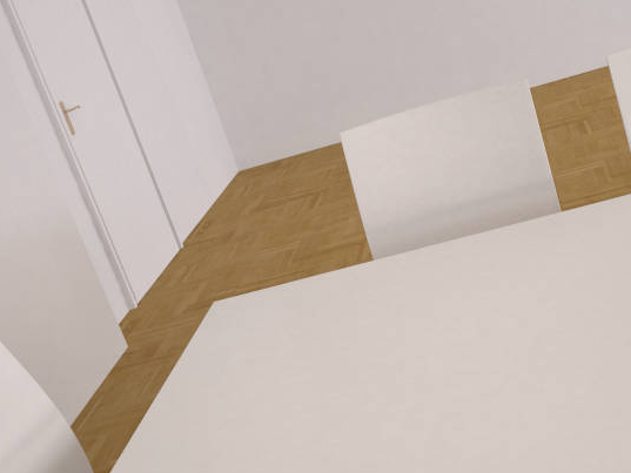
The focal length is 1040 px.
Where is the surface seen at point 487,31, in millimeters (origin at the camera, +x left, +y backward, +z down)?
(-1109, -6739, -1325)

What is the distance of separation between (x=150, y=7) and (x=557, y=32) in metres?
2.56

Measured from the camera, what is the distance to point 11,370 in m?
1.98

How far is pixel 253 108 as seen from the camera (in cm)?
714

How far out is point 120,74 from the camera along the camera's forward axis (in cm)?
570

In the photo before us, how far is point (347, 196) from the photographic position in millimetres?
5712

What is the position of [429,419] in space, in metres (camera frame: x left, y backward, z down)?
(-0.16, -1.48, 0.26)

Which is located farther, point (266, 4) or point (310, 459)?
point (266, 4)

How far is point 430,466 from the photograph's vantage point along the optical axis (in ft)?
4.46

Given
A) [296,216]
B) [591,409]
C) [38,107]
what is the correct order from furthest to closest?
[296,216] > [38,107] > [591,409]

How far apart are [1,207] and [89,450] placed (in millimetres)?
944

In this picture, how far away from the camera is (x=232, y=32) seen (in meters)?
6.99

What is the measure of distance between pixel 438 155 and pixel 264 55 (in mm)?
4614

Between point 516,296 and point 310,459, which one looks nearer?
point 310,459

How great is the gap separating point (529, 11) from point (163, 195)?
104 inches

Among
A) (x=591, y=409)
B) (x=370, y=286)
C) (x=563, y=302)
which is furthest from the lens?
(x=370, y=286)

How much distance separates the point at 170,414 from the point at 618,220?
92 cm

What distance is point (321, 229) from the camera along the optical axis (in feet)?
17.3

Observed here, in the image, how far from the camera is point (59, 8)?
5117 millimetres

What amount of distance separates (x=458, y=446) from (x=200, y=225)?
4.87m

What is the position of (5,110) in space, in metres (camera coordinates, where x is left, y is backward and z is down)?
(1.18, -4.05, -0.48)

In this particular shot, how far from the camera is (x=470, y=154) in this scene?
253 cm

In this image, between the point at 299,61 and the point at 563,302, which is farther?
the point at 299,61
